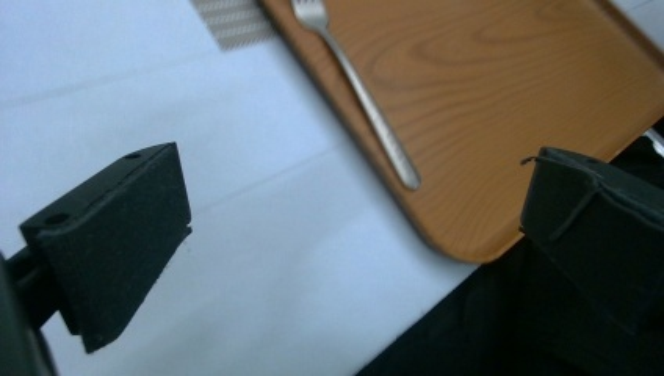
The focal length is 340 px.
### What distance separates the point at column 556, row 234 from the fork @ column 356, row 86 in cm? No need to be exact.
17 cm.

### camera to the fork @ column 356, row 86 distance pls
(in cm) No need to be exact.
23 cm.

### How much farther off is the point at column 329, row 22 than the point at column 556, row 234 in cm? No need to be exact.
17 cm.

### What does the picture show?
A robot gripper's two dark jaws are open above a white surface and a brown wood-grain tray with a metal fork lying along its edge.

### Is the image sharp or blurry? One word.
Blurry

